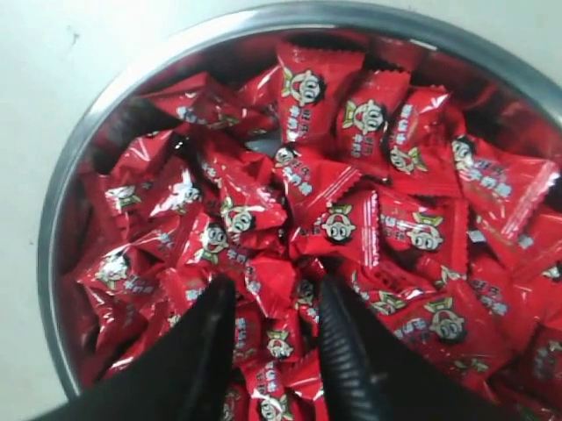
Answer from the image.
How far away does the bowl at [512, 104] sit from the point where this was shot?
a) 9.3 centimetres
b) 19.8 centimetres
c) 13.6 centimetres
c)
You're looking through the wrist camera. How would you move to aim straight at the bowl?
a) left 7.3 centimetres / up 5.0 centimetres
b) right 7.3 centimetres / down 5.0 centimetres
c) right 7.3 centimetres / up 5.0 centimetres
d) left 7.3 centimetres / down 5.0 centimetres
c)
